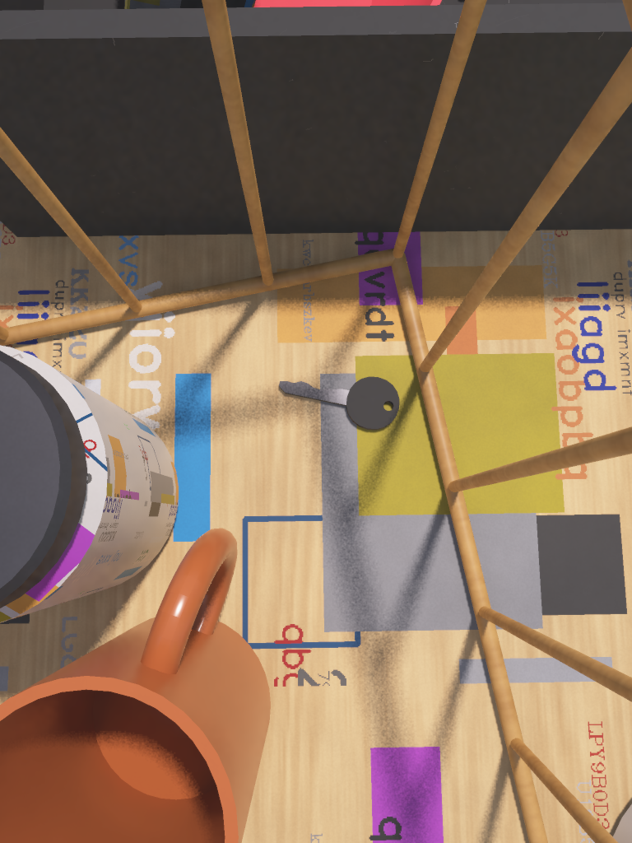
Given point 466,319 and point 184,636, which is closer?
point 184,636

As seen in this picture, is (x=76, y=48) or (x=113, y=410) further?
(x=113, y=410)

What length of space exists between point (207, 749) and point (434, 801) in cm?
14.3

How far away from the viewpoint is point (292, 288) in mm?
290

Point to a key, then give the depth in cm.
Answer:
[355, 400], 28.0 cm

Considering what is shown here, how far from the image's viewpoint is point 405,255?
0.939 ft

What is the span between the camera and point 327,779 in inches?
10.35

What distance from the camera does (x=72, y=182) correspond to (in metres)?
0.246

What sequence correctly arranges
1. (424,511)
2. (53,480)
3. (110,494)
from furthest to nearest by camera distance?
(424,511), (110,494), (53,480)

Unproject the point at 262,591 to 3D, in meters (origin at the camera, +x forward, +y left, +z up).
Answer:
(0.273, 0.021, -0.066)

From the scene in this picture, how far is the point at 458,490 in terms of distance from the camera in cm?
25.9

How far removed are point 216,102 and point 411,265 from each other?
117 millimetres

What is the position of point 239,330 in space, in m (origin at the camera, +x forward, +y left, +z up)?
(0.288, 0.031, 0.037)

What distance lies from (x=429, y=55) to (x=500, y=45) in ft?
0.059

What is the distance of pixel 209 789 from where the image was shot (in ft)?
0.848

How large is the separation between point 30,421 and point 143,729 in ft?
0.503

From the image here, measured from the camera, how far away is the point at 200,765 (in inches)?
10.23

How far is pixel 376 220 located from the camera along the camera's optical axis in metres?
0.281
